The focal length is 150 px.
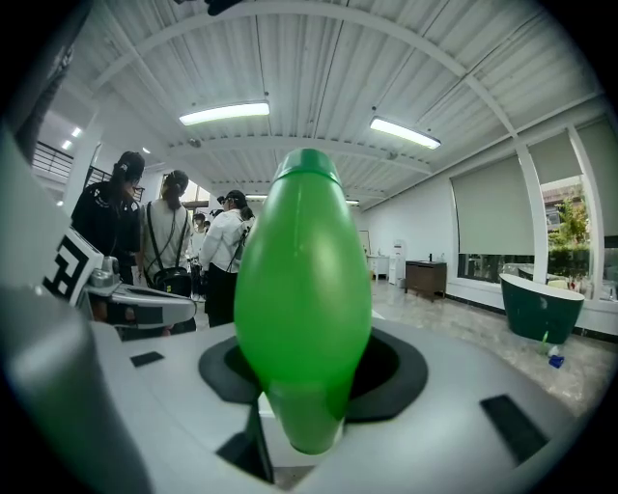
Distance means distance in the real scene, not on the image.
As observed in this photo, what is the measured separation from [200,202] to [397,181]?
6.149 metres

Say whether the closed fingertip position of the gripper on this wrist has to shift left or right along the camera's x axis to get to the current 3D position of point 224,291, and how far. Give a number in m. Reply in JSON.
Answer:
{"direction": "left", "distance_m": 0.692}

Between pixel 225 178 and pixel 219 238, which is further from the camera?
pixel 225 178

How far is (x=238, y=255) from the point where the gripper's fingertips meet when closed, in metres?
1.116

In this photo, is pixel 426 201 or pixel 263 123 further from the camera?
pixel 426 201

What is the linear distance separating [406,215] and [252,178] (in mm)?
4287

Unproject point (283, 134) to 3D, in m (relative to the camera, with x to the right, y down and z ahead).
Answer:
(-0.450, -1.813, 2.074)

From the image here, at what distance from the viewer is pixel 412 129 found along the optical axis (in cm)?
135.4

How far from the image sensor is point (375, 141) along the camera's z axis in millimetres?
2086

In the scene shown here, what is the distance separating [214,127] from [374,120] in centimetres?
235.8

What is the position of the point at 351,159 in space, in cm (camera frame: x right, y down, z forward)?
(84.4, -175.5, 274.5)

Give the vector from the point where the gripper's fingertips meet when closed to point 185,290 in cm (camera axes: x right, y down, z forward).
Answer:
(-81.8, 26.1, 66.1)

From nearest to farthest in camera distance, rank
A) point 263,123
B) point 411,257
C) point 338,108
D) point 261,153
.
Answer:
point 338,108, point 263,123, point 261,153, point 411,257

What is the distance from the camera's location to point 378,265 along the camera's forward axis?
13.689 ft

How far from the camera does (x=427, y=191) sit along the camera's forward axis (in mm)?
2764

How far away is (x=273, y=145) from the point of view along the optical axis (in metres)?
2.127

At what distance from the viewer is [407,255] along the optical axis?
3.419m

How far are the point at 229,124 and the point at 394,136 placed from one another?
2.649m

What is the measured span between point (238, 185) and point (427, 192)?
5001mm

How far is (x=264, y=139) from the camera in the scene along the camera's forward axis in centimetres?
210.0

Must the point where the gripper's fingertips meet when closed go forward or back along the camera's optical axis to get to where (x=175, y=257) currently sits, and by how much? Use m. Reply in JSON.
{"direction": "forward", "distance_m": 0.658}

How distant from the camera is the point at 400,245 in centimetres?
358.4

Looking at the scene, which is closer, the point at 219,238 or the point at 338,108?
the point at 219,238

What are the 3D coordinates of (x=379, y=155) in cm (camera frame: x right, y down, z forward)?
(123.7, -159.0, 226.6)

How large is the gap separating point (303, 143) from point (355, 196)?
8.713ft

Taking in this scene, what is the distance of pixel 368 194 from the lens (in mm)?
4201

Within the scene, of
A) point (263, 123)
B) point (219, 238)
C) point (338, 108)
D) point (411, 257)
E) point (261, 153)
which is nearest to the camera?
point (219, 238)
